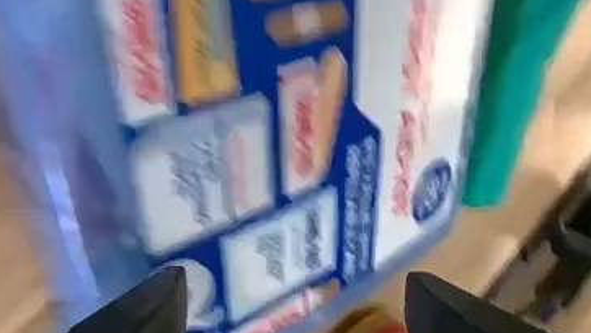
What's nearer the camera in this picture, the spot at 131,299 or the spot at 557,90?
The spot at 131,299.
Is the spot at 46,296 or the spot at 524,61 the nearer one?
The spot at 46,296.
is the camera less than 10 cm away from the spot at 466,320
Yes.
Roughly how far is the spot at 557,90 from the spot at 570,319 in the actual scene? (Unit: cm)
Roughly 14.8 cm.
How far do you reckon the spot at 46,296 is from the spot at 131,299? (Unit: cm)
Roughly 6.5 cm.
